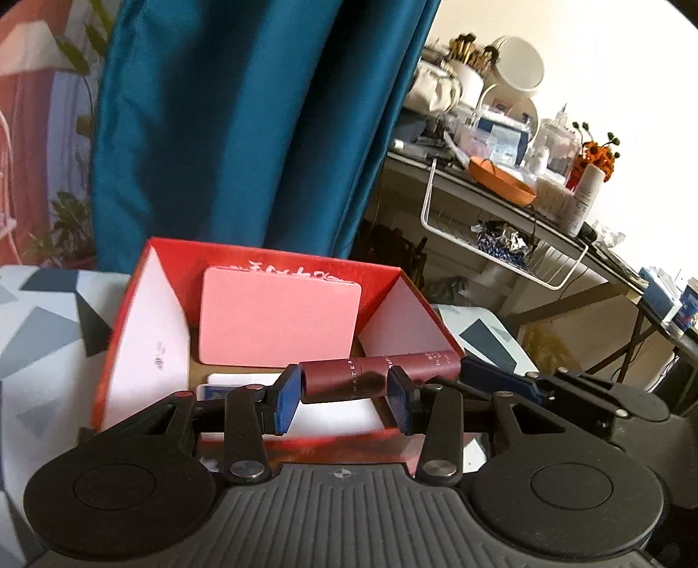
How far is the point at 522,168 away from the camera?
72.0cm

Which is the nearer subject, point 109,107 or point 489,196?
point 109,107

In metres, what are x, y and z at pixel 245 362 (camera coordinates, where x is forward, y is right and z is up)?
(0.348, -0.109, -0.075)

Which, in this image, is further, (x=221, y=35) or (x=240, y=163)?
(x=240, y=163)

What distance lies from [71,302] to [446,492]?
486mm

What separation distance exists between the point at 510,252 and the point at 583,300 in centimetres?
30.3

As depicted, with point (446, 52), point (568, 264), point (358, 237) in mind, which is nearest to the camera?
point (446, 52)

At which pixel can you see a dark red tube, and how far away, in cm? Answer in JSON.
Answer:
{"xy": [379, 372], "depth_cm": 15.8}

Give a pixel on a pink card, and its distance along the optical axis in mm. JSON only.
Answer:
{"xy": [279, 318], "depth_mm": 354}

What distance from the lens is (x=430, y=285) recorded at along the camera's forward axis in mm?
1117

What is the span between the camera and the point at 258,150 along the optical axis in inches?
13.68

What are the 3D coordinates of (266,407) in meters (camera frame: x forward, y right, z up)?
(0.100, -0.025, -0.037)

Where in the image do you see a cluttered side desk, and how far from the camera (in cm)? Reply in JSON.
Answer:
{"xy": [515, 192], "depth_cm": 49.2}

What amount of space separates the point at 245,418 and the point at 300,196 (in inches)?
15.60

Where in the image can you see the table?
(39, 306)

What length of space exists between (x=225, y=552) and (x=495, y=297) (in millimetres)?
1304

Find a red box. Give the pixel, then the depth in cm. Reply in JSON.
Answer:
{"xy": [130, 323], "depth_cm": 21.1}

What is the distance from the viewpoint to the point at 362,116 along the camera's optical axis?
0.38 m

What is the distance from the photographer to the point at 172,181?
1.145 feet

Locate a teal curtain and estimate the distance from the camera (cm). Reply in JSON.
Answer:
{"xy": [244, 122], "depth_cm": 31.0}

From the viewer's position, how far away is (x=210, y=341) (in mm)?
330

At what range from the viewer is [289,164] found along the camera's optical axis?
41.1cm

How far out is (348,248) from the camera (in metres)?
0.59
